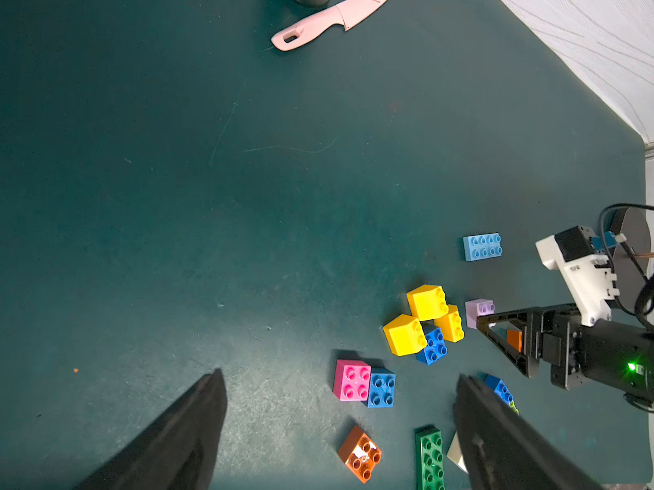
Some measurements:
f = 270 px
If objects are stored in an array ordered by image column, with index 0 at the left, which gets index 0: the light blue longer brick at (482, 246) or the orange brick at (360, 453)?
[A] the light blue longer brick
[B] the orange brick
[B] the orange brick
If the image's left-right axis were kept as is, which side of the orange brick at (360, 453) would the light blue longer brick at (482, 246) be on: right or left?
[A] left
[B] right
[B] right
